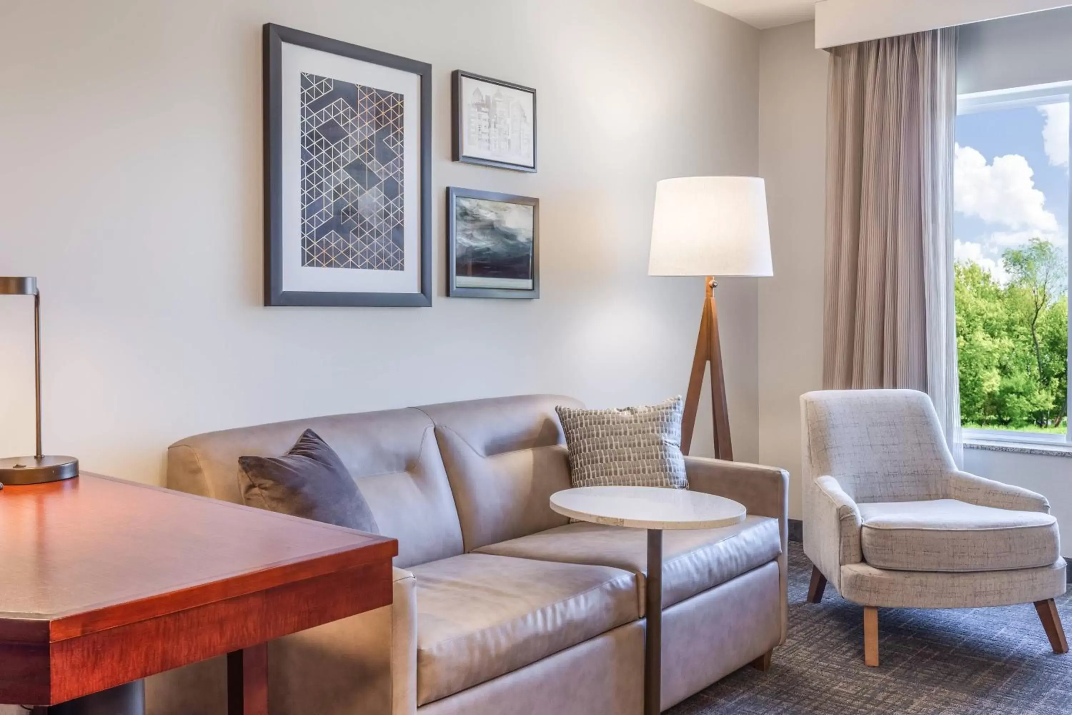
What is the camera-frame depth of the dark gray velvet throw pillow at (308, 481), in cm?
211.1
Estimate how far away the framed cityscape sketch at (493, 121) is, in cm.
337.6
